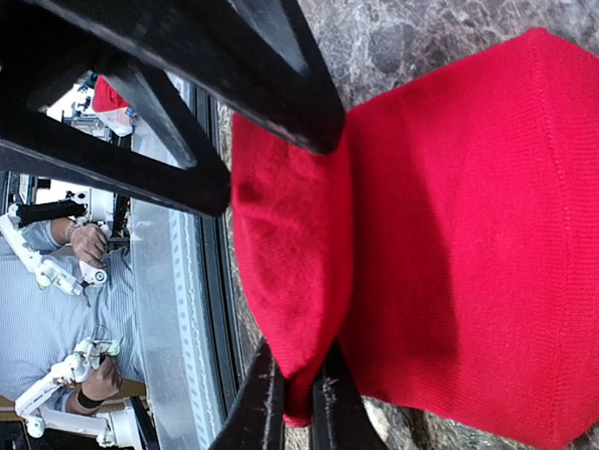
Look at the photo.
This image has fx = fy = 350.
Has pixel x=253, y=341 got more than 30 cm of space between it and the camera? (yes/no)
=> No
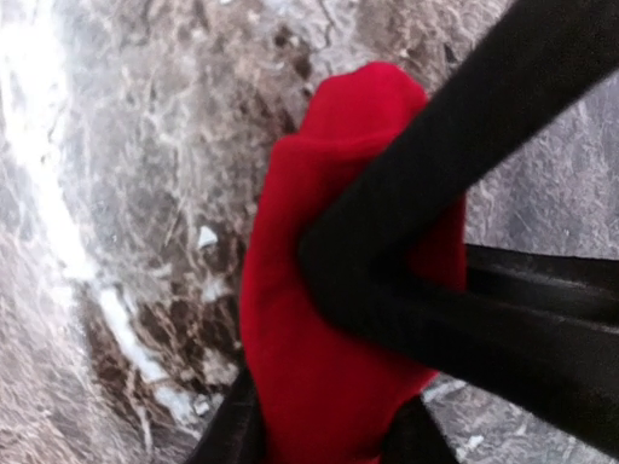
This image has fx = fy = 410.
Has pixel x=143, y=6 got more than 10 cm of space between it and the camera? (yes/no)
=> No
